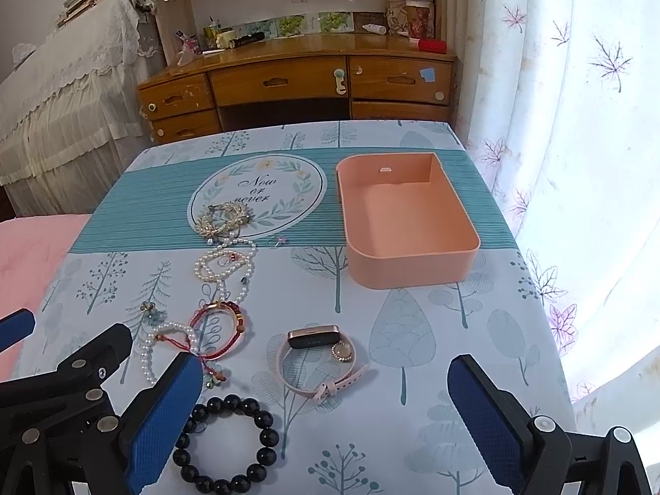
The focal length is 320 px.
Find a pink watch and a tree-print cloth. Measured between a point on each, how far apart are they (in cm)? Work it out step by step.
Pink watch: at (317, 336), depth: about 26.0 cm
Tree-print cloth: at (380, 489), depth: about 19.1 cm
Gap in the image plane: about 11.7 cm
Depth gap = 26.0 - 19.1 = 6.9 cm
Straight-line distance = sqrt(gap in the image plane^2 + depth gap^2) = sqrt(11.7^2 + 6.9^2) = 13.6 cm
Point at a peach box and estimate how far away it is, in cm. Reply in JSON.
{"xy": [409, 229], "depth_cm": 35.7}
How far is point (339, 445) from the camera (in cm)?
21.7
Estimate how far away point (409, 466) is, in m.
0.20
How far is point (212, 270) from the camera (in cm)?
34.5
